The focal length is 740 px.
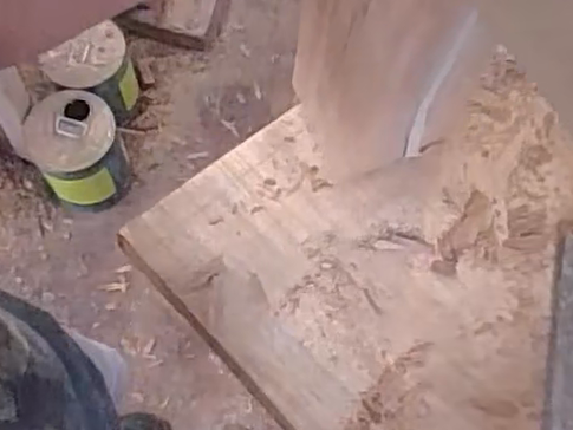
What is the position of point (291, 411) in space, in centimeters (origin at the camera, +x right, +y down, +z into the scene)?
(0.3, 14.3, 53.8)

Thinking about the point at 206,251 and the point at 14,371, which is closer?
the point at 14,371

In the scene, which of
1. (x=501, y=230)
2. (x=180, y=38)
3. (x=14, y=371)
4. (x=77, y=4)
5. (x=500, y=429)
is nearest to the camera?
(x=14, y=371)

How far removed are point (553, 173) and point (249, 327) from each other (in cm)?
27.9

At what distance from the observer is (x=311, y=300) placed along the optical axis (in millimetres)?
568

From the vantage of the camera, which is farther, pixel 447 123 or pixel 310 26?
pixel 447 123

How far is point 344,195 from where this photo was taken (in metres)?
0.603

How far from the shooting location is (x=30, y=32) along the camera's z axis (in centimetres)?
41.1

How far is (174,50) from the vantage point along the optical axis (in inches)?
59.71

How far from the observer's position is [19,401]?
342 millimetres

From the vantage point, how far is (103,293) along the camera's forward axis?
1.378 meters

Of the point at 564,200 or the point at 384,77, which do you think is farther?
the point at 564,200

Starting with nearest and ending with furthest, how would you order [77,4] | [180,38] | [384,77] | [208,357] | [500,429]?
[77,4] → [384,77] → [500,429] → [208,357] → [180,38]

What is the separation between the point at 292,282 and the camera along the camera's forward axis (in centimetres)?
57.4

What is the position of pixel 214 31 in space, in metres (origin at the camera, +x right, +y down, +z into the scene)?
(-0.153, -0.390, 1.567)

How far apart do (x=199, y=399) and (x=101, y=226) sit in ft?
1.268

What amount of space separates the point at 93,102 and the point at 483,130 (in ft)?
2.814

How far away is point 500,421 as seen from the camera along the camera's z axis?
540 millimetres

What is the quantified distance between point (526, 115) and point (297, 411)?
1.020 feet

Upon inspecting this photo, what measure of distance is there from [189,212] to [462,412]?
25.7 centimetres

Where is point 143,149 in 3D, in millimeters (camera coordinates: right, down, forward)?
(-289, -133, 1487)

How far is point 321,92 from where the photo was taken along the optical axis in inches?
22.38

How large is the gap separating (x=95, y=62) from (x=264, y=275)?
2.907 feet
